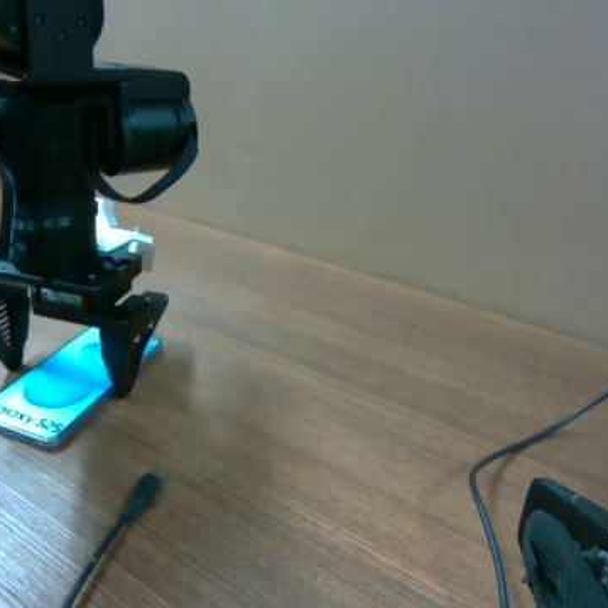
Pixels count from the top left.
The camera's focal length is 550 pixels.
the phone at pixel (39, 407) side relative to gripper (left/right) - Left.
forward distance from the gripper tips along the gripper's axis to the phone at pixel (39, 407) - 0.24m.
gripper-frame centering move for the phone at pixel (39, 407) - 0.15m left / 0.15m down.
